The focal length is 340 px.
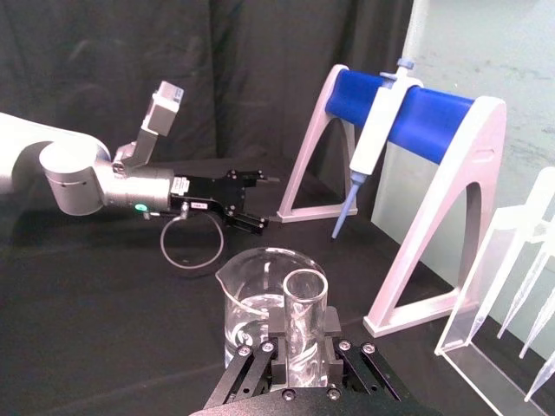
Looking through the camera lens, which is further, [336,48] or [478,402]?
[336,48]

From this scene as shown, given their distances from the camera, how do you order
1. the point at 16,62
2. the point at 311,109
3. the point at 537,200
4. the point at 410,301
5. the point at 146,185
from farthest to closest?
the point at 311,109 → the point at 16,62 → the point at 410,301 → the point at 146,185 → the point at 537,200

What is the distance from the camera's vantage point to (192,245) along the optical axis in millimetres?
541

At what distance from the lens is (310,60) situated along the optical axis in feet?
2.808

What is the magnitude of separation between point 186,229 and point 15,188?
9.57 inches

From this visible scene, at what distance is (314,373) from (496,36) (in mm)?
793

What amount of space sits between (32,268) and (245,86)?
607 mm

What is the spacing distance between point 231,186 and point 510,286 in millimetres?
634

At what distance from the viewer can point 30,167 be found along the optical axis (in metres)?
0.425

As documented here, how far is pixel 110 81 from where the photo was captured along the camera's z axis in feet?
2.399

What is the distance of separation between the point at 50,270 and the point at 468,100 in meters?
0.550

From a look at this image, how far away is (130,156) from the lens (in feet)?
1.299

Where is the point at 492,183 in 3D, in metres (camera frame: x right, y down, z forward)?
(0.225, -0.027, 0.354)

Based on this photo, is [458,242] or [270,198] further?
[458,242]

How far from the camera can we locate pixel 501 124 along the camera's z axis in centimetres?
31.9

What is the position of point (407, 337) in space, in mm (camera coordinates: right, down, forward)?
(156, 155, 408)

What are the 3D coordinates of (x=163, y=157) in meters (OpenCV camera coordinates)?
(-0.285, -0.130, 0.858)

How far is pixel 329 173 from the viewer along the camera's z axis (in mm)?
1028

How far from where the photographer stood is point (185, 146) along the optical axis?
0.864m

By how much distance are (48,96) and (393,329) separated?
0.785 m

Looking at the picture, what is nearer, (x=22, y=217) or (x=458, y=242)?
(x=22, y=217)

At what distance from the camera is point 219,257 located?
1.700ft

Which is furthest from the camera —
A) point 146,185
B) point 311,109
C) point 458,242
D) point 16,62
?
point 311,109
